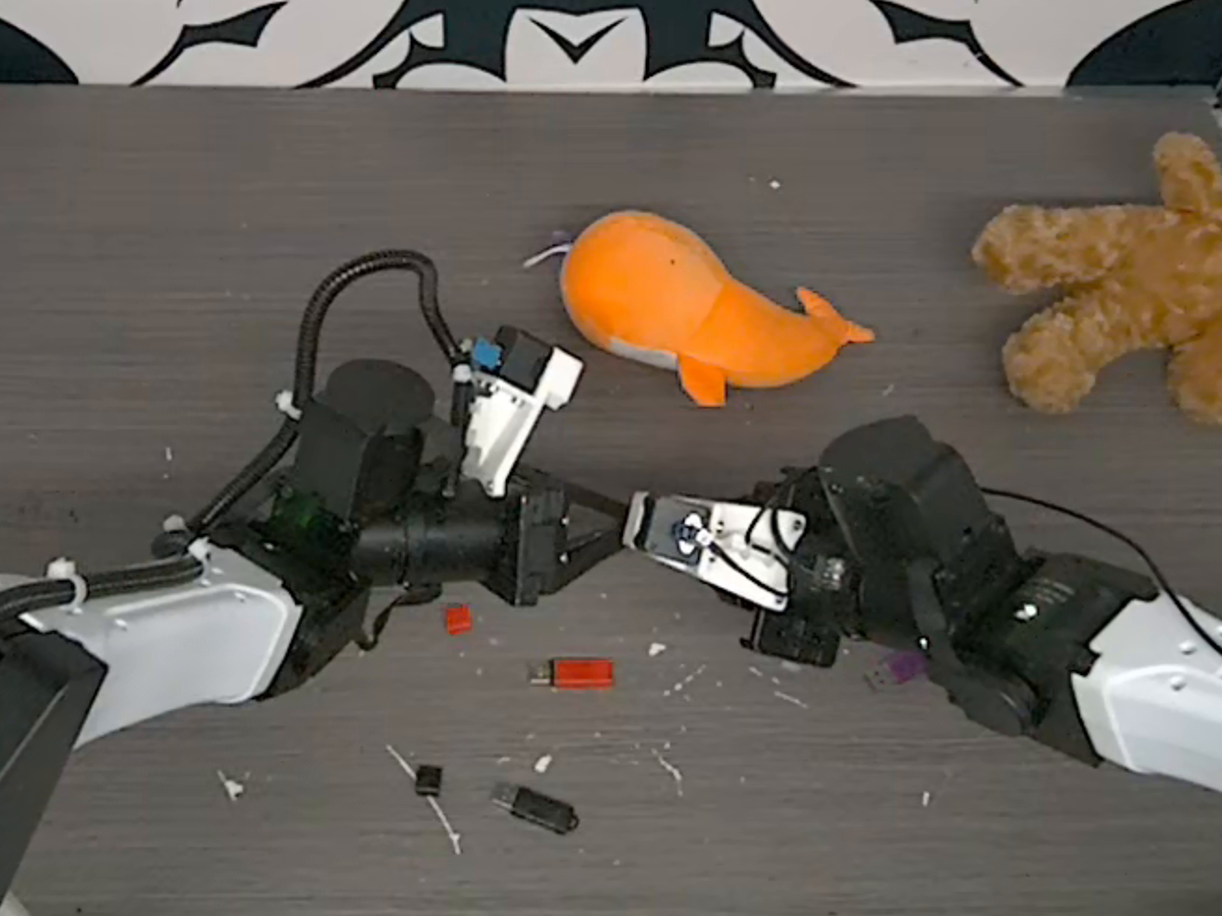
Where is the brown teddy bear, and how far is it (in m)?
(1219, 290), 1.017 m
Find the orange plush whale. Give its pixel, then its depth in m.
(646, 282), 1.021 m
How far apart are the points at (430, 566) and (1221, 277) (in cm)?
63.3
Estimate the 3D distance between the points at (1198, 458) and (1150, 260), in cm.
14.6
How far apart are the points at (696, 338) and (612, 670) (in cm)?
23.8
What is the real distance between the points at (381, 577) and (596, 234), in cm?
36.5
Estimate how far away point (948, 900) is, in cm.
82.7
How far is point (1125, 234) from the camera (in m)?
1.027
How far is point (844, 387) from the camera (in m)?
1.047
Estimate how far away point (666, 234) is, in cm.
102.6
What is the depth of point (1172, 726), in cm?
56.2
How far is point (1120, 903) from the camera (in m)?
0.824
